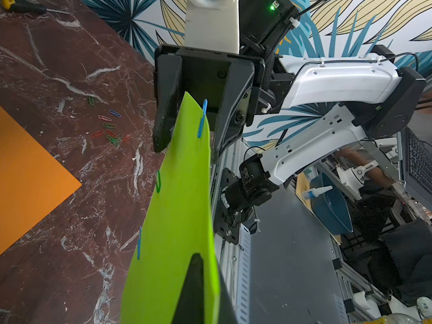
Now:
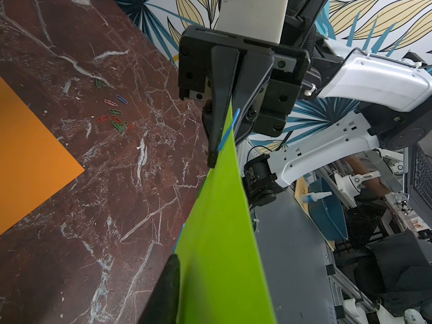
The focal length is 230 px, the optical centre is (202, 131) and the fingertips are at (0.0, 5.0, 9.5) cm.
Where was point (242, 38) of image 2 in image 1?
[206, 51]
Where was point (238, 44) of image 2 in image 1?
[204, 55]
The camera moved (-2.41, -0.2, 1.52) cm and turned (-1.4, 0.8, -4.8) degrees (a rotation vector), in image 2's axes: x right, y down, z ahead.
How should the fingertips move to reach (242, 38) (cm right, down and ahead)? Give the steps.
Match in image 1: (206, 51)
Lens distortion: small
With the camera's turn undone = (206, 51) rotated by (1.4, -0.8, 4.8) degrees = (210, 45)
Disparity in x = 210 − 242 = -32 px
Pixels from centre = 210 − 202 = 8 px
Depth = (focal length × move right − pixels from centre × move ahead) / disparity = (230 × (-2.41) − 8 × 1.52) / (-32) = (-554.3 − 12.16) / (-32) = -566.46 / (-32) = 17.7 cm
Right of the camera ≈ 3.1 cm
Down from the camera ≈ -6.6 cm
From the fingertips = (right, down, depth) − fingertips = (3.1, -6.6, 17.7) − (0.0, 5.0, 9.5) = (3.1, -11.6, 8.2) cm
Would the fingertips close on that exact spot? no
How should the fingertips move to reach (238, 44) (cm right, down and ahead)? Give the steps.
Match in image 1: (204, 55)
Lens distortion: small
With the camera's turn undone = (204, 55) rotated by (1.4, -0.8, 4.8) degrees = (207, 49)
Disparity in x = 207 − 238 = -31 px
Pixels from centre = 207 − 202 = 5 px
Depth = (focal length × move right − pixels from centre × move ahead) / disparity = (230 × (-2.41) − 5 × 1.52) / (-31) = (-554.3 − 7.6) / (-31) = -561.9 / (-31) = 18.1 cm
Right of the camera ≈ 2.8 cm
Down from the camera ≈ -6.3 cm
From the fingertips = (right, down, depth) − fingertips = (2.8, -6.3, 18.1) − (0.0, 5.0, 9.5) = (2.8, -11.3, 8.6) cm
Would the fingertips close on that exact spot? no
